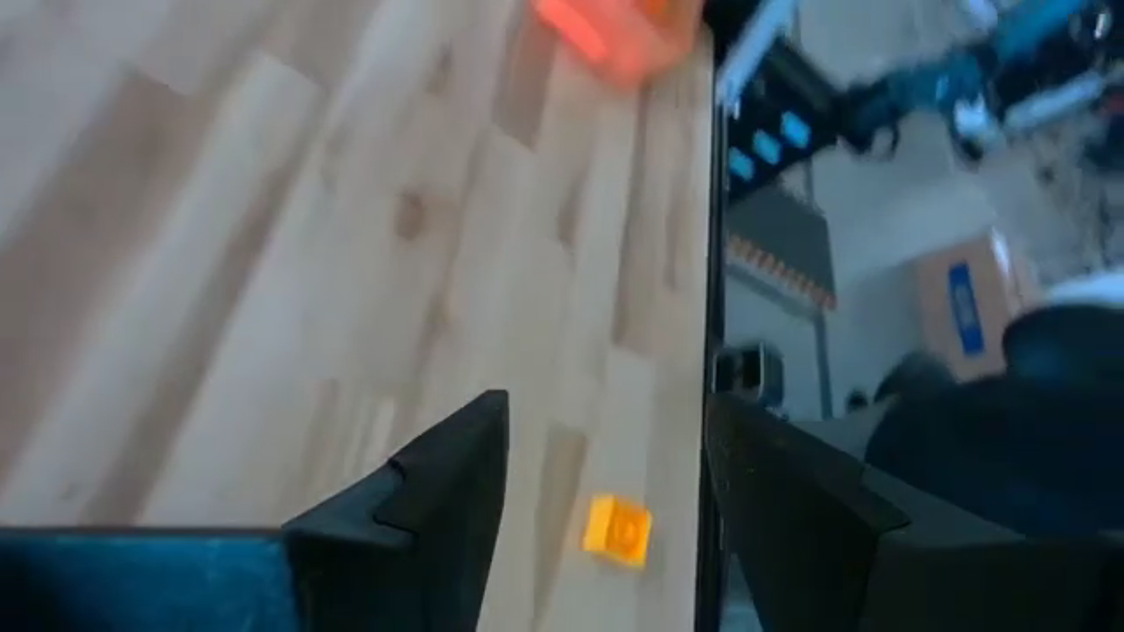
<question>How wide is the orange-yellow block, for grasping purposes? Round it.</question>
<answer>It's about 4 cm across.</answer>
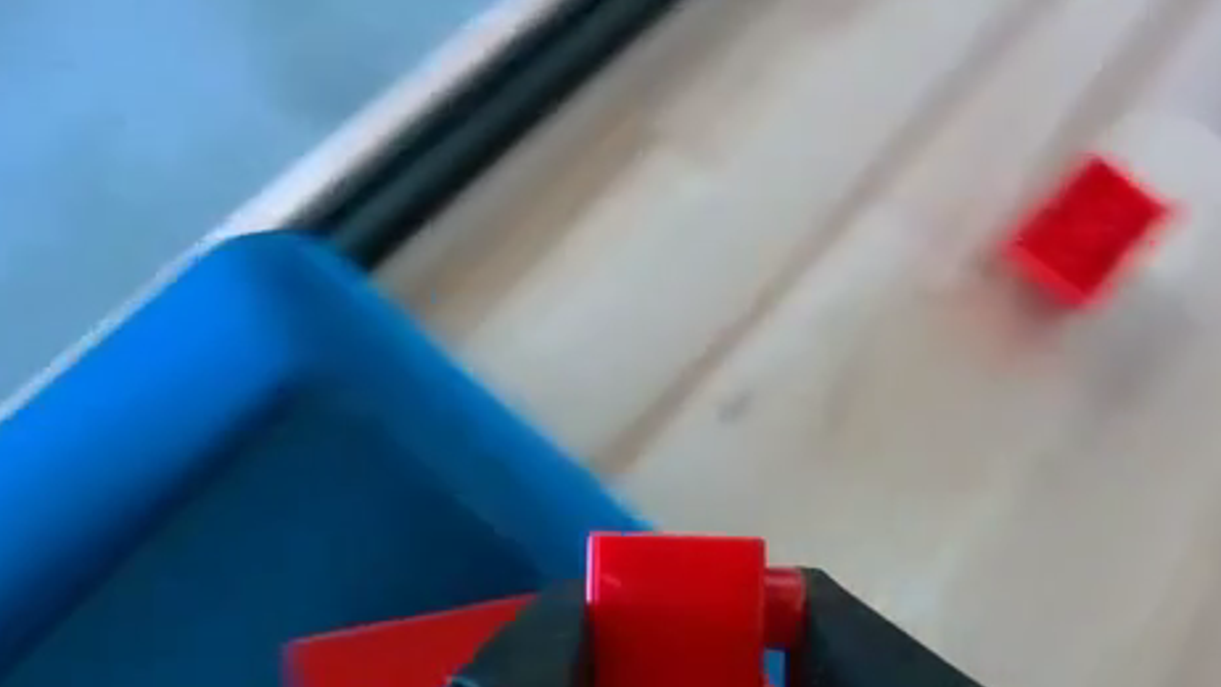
<question>How wide is the small red block at column 1084, row 233, for grasping purposes? Round it.</question>
<answer>It's about 3 cm across.</answer>
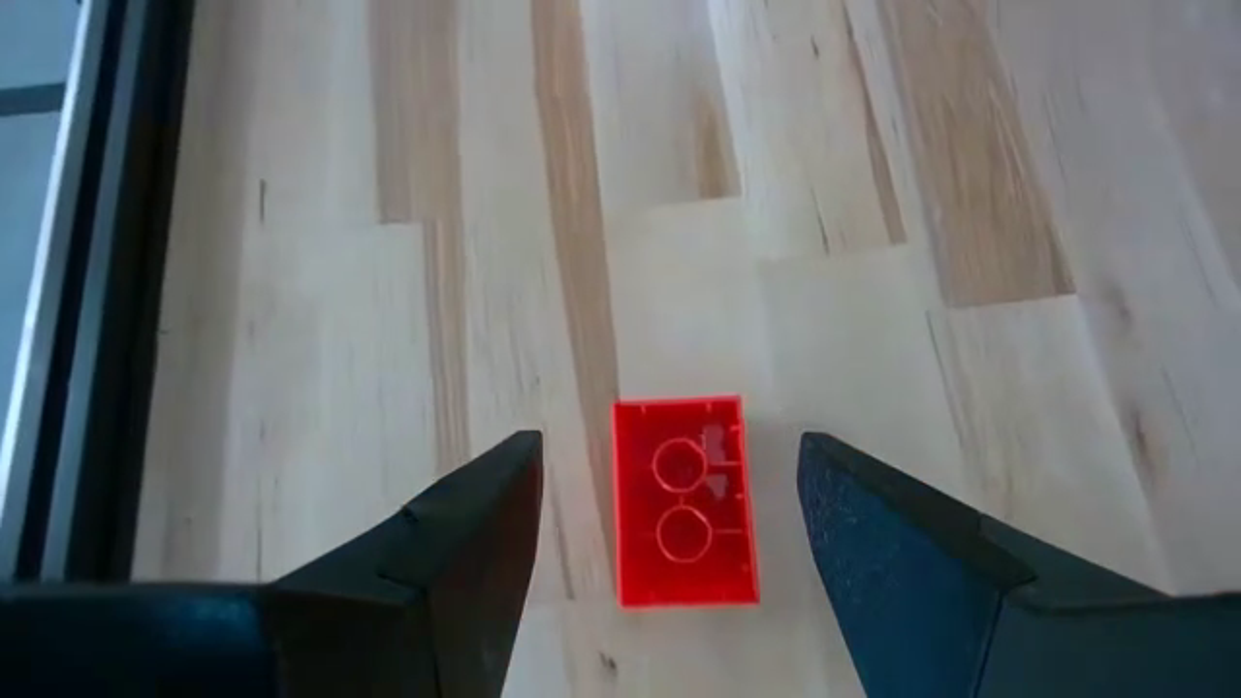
<question>How wide is the red block, for grasping purposes? Round it.</question>
<answer>It's about 3 cm across.</answer>
